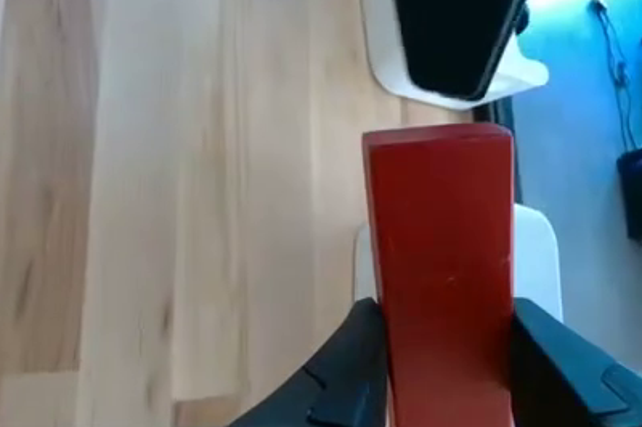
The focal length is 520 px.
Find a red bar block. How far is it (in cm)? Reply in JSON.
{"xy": [437, 167], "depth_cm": 8.6}
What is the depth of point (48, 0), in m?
0.27
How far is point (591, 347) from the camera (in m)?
0.08
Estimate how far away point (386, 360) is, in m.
0.09
